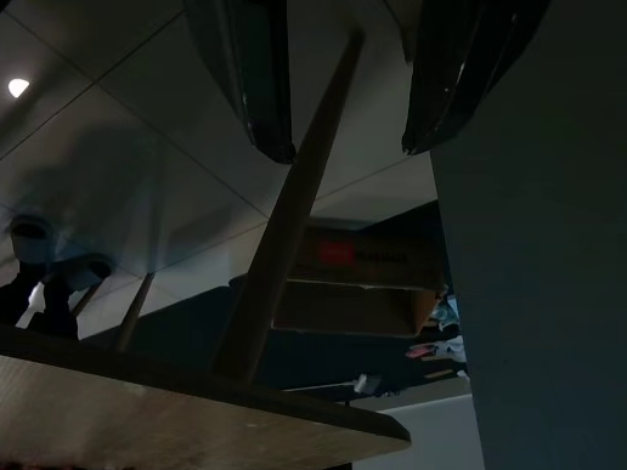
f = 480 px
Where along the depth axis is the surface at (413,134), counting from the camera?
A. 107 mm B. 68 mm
A.
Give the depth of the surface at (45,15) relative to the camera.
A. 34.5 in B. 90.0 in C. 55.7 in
A.
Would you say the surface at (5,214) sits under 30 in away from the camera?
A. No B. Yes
A.
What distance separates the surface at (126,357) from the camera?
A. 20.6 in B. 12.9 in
B.
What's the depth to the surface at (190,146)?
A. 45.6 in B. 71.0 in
A.
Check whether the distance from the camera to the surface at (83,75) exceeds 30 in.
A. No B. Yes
B.
